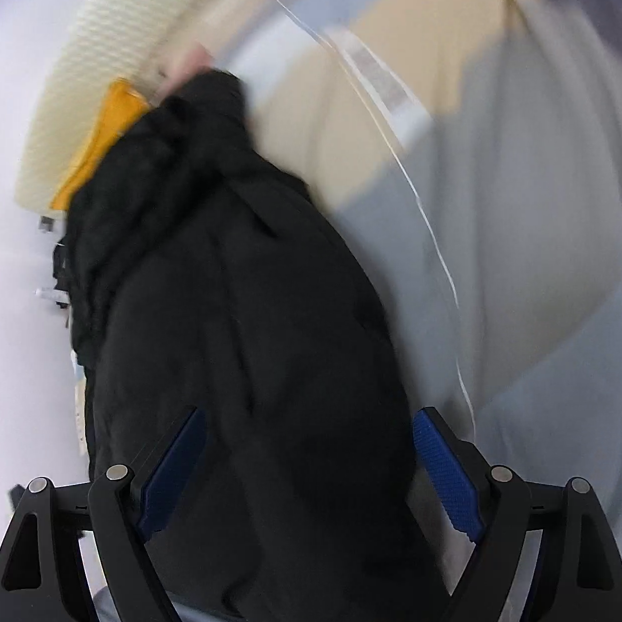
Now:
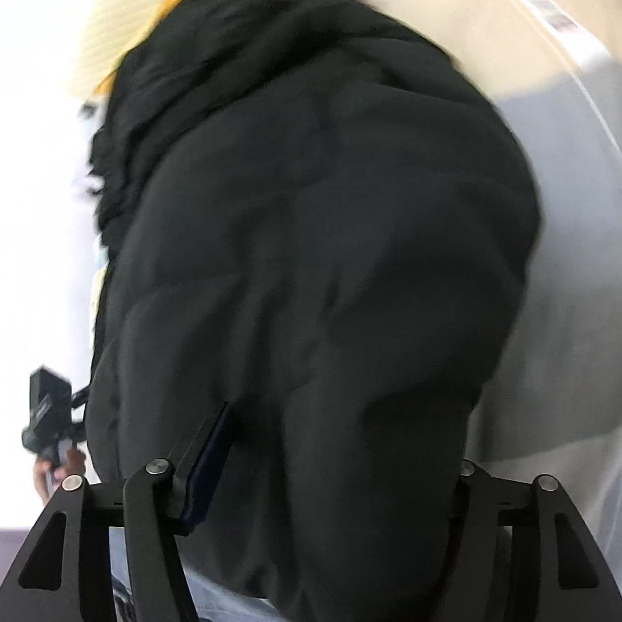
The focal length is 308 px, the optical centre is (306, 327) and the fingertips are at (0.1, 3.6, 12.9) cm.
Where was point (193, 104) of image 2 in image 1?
[131, 248]
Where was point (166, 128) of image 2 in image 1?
[115, 268]
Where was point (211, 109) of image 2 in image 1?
[144, 251]
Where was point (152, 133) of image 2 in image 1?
[105, 272]
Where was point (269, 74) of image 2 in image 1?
[179, 218]
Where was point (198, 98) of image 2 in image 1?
[134, 243]
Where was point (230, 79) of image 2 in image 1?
[154, 227]
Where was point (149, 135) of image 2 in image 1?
[103, 273]
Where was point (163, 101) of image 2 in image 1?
[109, 245]
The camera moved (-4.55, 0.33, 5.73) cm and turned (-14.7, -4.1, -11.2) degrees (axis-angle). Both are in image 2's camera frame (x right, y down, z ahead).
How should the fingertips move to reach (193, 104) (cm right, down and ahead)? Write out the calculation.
Match in image 1: (131, 248)
Lens distortion: too large to triangulate
Depth ≈ 17.9 cm
Right of the camera ≈ -8.7 cm
Down from the camera ≈ -17.1 cm
From the fingertips = (right, down, depth) - fingertips = (-8.7, -17.1, 17.9) - (0.1, 3.6, 12.9) = (-8.8, -20.7, 5.0) cm
Between the fingers? no
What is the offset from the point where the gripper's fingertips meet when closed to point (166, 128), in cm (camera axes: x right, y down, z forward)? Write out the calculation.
Match in image 1: (115, 268)
Lens distortion: too large to triangulate
Depth ≈ 19.7 cm
Right of the camera ≈ -11.6 cm
Down from the camera ≈ -16.6 cm
From the fingertips = (right, down, depth) - fingertips = (-11.6, -16.6, 19.7) - (0.1, 3.6, 12.9) = (-11.7, -20.2, 6.8) cm
Between the fingers? no
